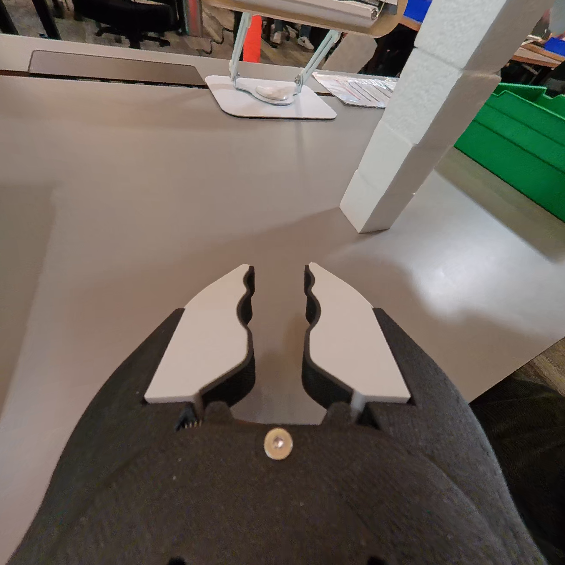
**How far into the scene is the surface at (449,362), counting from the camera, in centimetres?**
Somewhere near 20.0 centimetres.

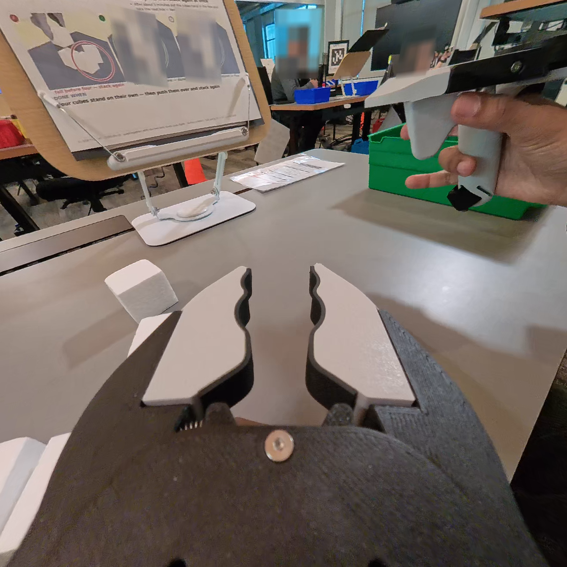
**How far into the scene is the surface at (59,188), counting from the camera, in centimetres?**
Somewhere near 156.9 centimetres.

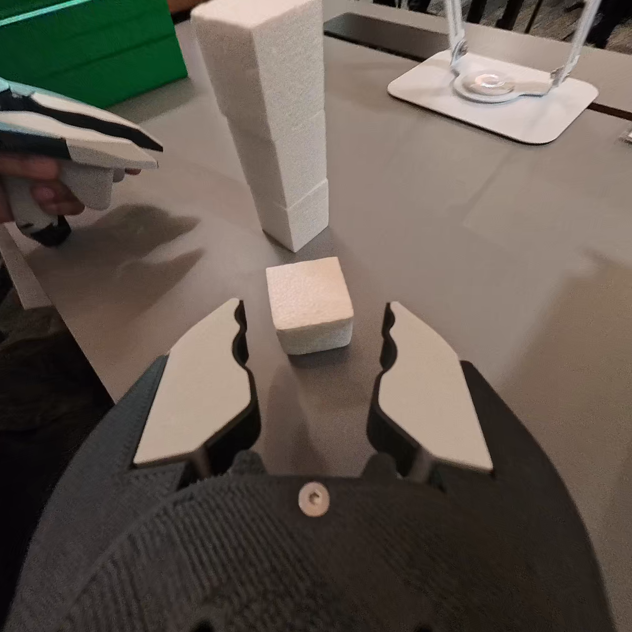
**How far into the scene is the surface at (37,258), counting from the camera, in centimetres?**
Somewhere near 26.3 centimetres.

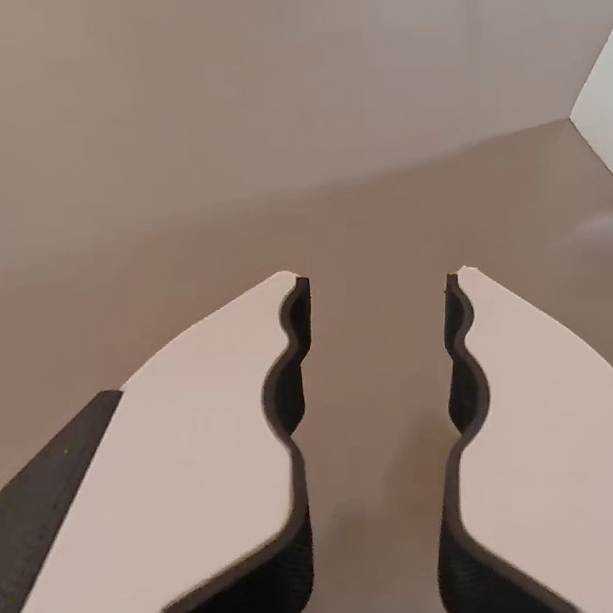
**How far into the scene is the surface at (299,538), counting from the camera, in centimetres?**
Somewhere near 7.3 centimetres.

